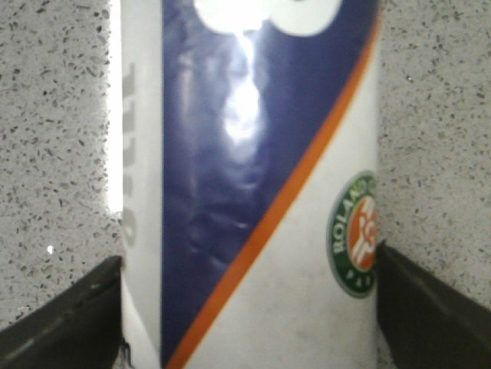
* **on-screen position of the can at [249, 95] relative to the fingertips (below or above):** above
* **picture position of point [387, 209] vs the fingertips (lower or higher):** higher
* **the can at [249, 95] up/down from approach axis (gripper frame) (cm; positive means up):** 6
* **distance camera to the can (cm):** 7
